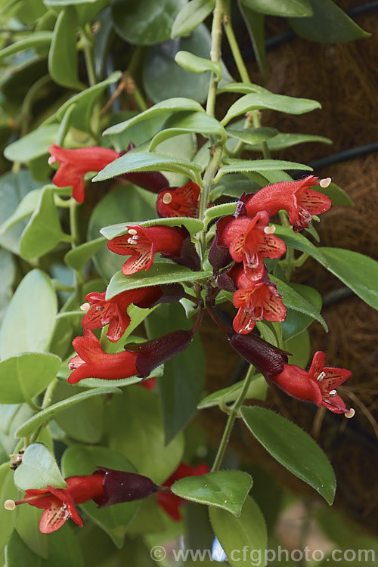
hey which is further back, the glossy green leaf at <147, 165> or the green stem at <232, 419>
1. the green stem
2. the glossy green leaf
1
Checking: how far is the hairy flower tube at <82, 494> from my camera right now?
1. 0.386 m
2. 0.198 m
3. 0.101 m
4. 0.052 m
1
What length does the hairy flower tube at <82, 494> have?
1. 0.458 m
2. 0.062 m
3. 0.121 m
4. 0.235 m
2
